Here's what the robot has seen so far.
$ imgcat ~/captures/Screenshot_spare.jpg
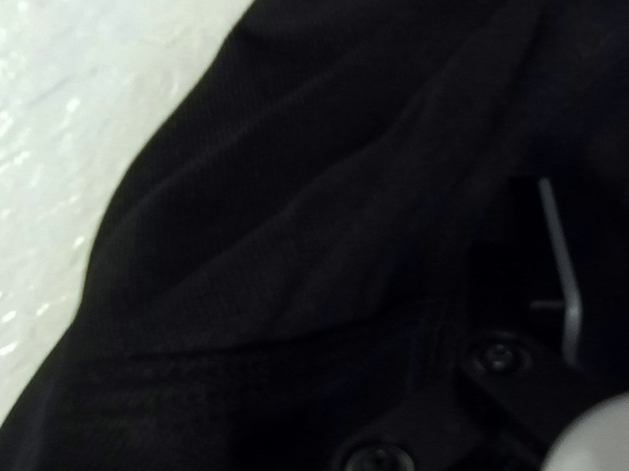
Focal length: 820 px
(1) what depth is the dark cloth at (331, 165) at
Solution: Estimated at 15.1 centimetres.
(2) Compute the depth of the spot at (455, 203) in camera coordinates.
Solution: 15.7 centimetres from the camera.
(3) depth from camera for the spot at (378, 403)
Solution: I'd say 15.5 centimetres.
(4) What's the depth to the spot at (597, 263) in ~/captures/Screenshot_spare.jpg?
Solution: That's 17.4 centimetres.
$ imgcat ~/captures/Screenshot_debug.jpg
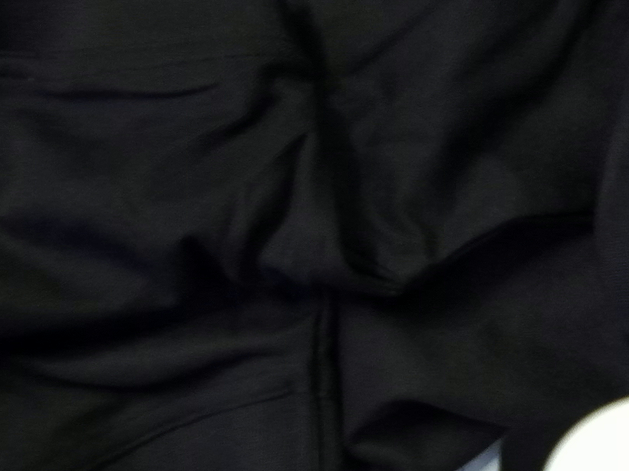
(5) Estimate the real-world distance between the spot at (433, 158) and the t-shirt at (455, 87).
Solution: Around 2.2 centimetres.
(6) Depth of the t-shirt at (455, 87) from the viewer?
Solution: Around 22.2 centimetres.
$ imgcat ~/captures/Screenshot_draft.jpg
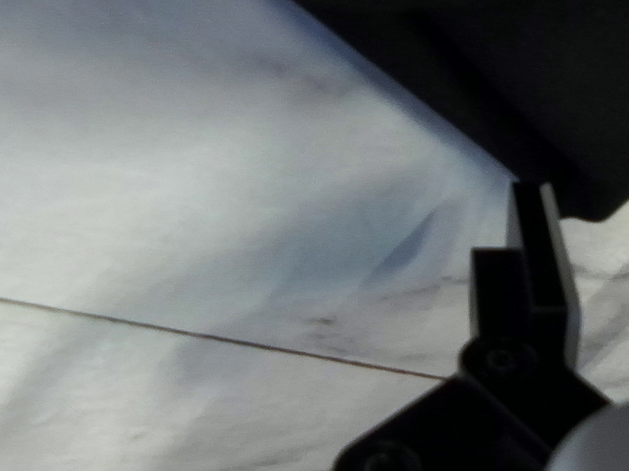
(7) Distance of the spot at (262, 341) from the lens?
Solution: Around 16.4 centimetres.
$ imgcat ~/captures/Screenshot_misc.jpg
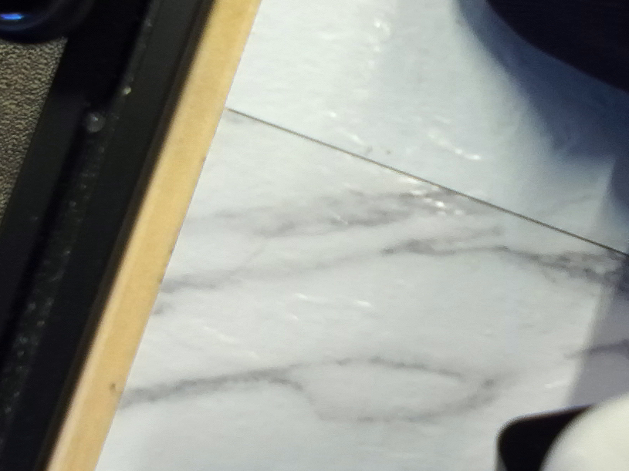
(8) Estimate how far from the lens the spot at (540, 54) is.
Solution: That's 16.8 centimetres.
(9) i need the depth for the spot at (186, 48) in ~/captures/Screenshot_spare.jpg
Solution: About 15.9 centimetres.
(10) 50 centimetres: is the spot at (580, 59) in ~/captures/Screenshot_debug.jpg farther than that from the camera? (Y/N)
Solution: N
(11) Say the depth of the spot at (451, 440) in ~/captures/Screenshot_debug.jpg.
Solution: Looks like 22.6 centimetres.
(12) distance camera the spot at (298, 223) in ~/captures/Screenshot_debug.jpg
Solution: 20.9 centimetres, roughly.
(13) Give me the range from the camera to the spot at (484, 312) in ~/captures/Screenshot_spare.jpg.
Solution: Roughly 11.7 centimetres.
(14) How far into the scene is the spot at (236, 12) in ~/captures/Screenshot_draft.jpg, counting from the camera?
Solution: That's 11.1 centimetres.
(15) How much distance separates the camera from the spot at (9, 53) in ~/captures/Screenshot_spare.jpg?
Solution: Close to 15.6 centimetres.
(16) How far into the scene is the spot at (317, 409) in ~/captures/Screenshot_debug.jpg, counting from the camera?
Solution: It's about 22.2 centimetres away.
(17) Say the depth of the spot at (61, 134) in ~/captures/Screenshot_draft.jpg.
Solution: 11.4 centimetres.
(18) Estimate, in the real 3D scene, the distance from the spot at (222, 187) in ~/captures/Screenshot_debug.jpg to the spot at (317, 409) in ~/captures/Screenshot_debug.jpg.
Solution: My estimate is 6.4 centimetres.
